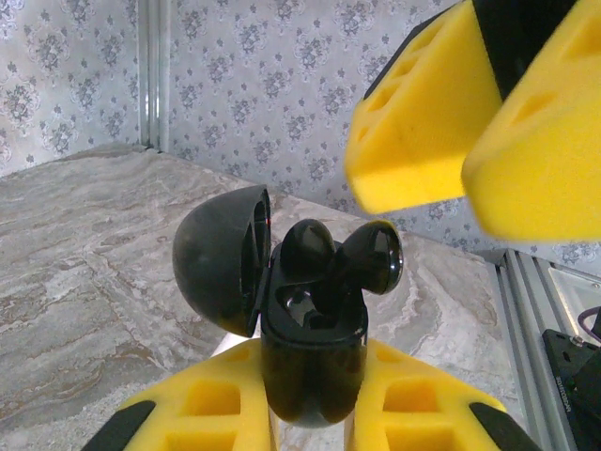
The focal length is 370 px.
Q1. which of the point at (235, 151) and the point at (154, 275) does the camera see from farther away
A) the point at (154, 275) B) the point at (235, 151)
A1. B)

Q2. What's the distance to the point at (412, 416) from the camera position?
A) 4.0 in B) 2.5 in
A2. B)

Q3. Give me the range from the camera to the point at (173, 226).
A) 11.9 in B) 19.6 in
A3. B)

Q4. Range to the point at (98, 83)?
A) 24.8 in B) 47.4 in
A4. A)

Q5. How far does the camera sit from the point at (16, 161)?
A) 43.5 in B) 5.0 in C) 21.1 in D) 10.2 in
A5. C)

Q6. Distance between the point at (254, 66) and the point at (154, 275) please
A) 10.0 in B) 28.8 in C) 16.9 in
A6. C)

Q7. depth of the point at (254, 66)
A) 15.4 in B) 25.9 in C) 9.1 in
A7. B)

